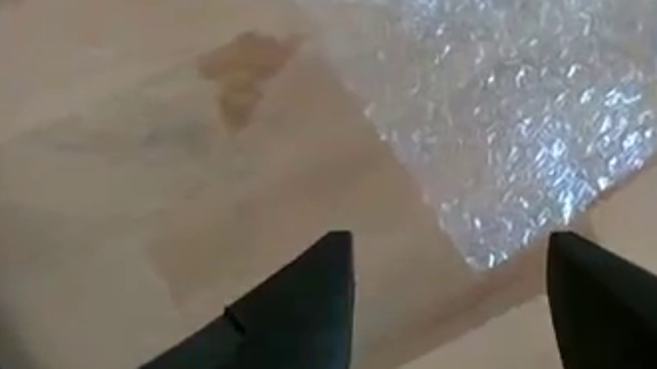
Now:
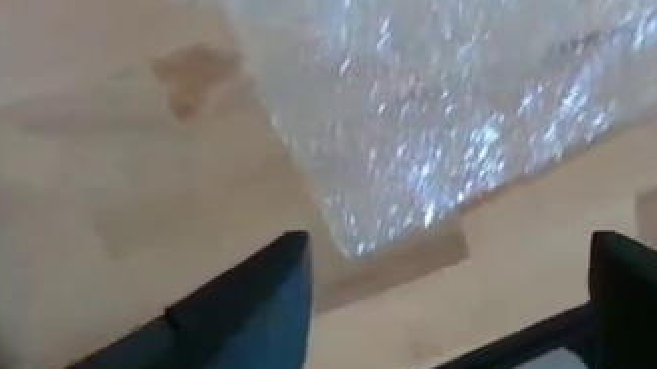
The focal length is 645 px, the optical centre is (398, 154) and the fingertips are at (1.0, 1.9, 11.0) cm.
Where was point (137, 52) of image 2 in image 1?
[180, 49]
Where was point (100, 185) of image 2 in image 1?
[153, 209]
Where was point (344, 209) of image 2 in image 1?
[465, 212]
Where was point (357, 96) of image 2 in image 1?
[460, 68]
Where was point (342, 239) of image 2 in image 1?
[467, 248]
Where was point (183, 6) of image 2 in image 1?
out of view
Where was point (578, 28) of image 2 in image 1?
out of view
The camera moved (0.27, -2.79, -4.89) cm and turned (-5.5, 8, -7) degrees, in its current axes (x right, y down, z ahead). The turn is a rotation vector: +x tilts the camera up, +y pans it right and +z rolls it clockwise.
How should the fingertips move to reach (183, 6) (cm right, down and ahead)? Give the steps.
Match in image 1: out of view, so can't triangulate
Estimated depth ~ 23.5 cm
Right of the camera = (x - centre x) * depth / focal length = (183 - 398) * 23.5 / 645 = -7.8 cm
Down from the camera = (y - centre y) * depth / focal length = (6 - 154) * 23.5 / 645 = -5.4 cm
Offset = (right, down, depth) - fingertips = (-7.8, -5.4, 23.5) - (1.0, 1.9, 11.0) = (-8.8, -7.3, 12.5) cm
Is that point where the fingertips would close? no
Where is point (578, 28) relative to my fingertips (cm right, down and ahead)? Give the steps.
Match in image 1: out of view, so can't triangulate
Estimated depth ~ 28.5 cm
Right of the camera = (x - centre x) * depth / focal length = (578 - 398) * 28.5 / 645 = 8.0 cm
Down from the camera = (y - centre y) * depth / focal length = (28 - 154) * 28.5 / 645 = -5.6 cm
Offset = (right, down, depth) - fingertips = (8.0, -5.6, 28.5) - (1.0, 1.9, 11.0) = (7.0, -7.5, 17.5) cm
Is that point where the fingertips would close? no
